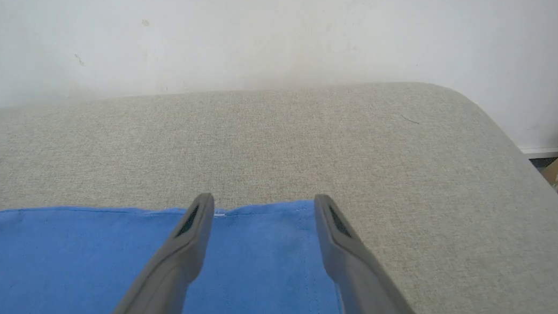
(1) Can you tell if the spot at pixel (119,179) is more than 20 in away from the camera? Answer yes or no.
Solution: No.
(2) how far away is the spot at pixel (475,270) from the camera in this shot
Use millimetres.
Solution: 189 mm.
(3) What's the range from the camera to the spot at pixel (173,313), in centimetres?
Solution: 6.7 cm.
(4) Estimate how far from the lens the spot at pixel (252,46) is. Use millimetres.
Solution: 421 mm.
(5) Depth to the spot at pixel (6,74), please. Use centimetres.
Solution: 40.5 cm.
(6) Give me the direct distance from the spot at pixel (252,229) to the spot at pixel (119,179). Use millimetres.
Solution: 132 mm.
